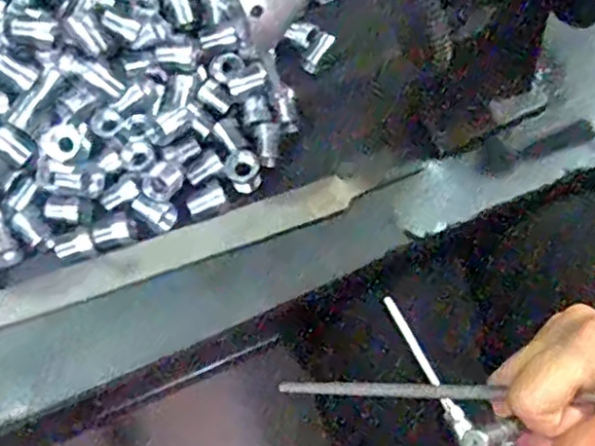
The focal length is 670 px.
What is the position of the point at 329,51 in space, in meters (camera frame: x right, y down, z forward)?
(0.023, -0.115, 0.460)

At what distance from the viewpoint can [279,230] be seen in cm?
42.6

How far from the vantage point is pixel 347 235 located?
0.425m

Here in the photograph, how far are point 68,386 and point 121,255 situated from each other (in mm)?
85

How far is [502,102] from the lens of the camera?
44.4cm

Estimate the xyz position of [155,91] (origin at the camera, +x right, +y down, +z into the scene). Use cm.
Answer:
(-9.0, -8.4, 44.5)

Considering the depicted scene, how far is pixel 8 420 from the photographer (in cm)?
39.9

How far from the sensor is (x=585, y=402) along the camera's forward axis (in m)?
0.265

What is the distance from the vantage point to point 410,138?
17.65 inches

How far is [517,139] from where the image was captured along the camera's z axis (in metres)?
0.444

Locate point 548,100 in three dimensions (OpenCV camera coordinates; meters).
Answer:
(0.168, -0.081, 0.443)

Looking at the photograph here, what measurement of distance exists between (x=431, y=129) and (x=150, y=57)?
0.189m

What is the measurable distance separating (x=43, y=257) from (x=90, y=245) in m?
0.034

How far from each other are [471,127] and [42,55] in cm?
27.7

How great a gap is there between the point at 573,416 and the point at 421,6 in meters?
0.298

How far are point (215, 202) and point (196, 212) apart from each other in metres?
0.014

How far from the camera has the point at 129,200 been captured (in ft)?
1.391

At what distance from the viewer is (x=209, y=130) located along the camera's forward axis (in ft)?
1.442
